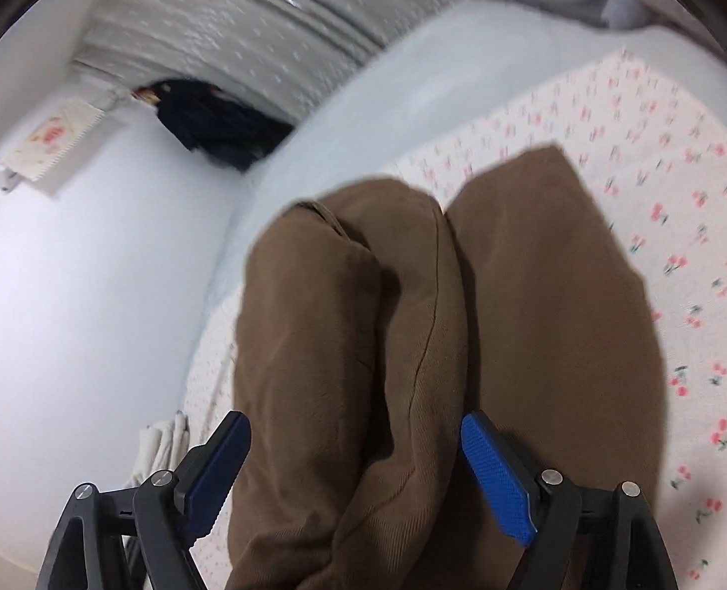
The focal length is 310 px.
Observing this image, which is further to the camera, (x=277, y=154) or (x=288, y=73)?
(x=288, y=73)

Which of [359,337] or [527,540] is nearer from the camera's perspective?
[527,540]

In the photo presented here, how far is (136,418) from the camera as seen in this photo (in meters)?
1.140

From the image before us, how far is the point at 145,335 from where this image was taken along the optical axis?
1.326m

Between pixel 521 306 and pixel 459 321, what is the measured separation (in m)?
0.034

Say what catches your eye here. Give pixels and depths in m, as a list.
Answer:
- pale grey blanket [405, 105]: 0.499 m

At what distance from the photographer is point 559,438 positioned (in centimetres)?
10.2

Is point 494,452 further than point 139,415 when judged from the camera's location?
No

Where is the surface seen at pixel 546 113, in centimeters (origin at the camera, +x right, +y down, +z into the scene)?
(18.6, -19.3, 23.7)

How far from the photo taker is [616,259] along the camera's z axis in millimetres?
113

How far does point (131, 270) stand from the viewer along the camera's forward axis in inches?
54.40

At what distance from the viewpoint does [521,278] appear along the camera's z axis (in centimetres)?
14.5

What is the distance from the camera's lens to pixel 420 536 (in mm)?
90

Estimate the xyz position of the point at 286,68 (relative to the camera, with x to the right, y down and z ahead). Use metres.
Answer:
(-0.487, -1.526, 1.608)

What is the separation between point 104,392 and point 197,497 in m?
1.649

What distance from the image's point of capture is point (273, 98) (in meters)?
1.804

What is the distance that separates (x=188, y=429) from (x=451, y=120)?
33.30 inches

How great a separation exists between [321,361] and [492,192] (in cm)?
14.7
